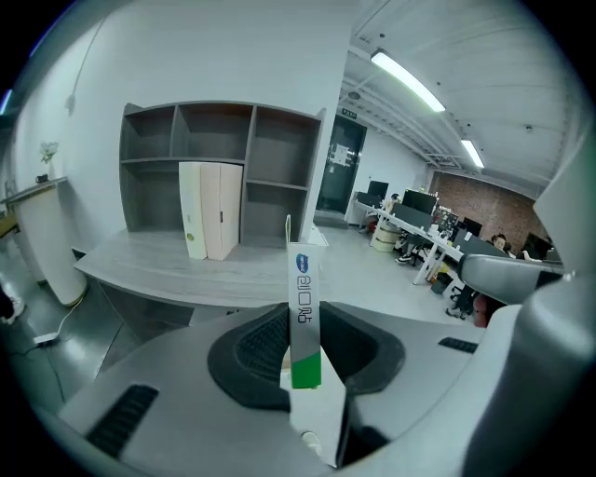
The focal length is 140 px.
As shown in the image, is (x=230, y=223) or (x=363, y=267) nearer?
(x=230, y=223)

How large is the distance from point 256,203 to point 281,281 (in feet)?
1.310

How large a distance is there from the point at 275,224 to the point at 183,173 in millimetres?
462

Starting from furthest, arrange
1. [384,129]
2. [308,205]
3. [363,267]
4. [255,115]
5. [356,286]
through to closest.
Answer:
[384,129]
[363,267]
[356,286]
[308,205]
[255,115]

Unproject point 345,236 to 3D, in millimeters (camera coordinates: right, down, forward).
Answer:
(1025, -1, 3078)

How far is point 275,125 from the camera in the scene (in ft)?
1.679

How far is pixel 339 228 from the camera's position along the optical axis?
3.462 metres

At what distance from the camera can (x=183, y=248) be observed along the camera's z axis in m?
0.468

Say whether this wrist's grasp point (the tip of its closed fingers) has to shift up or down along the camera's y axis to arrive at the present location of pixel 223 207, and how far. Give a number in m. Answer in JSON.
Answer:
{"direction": "up", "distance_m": 0.146}

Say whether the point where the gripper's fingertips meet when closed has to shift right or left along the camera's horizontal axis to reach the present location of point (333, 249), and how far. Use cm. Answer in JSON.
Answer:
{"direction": "right", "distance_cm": 58.7}

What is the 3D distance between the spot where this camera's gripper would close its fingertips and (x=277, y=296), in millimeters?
302

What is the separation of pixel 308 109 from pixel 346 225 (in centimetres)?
328.5

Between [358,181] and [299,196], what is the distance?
3.343 m

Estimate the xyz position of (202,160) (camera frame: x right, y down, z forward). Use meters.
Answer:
(-0.357, -0.279, 0.422)

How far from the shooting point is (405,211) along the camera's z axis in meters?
2.007

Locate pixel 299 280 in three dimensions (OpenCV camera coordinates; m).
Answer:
(0.000, 0.033, 0.101)

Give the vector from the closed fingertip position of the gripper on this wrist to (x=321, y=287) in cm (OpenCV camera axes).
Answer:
(6.6, 11.7, 33.7)

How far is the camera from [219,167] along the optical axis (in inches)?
13.41

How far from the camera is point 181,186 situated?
0.337 m

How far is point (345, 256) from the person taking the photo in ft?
7.273

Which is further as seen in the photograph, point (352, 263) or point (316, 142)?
point (352, 263)

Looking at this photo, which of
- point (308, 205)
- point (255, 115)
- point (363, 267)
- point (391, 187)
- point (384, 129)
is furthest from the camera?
point (391, 187)

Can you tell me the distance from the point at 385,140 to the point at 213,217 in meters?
4.378

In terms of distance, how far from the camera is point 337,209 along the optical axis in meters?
3.667

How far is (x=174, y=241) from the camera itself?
0.488 metres

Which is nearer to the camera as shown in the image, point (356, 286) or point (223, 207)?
point (223, 207)

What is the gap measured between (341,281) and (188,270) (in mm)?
1594
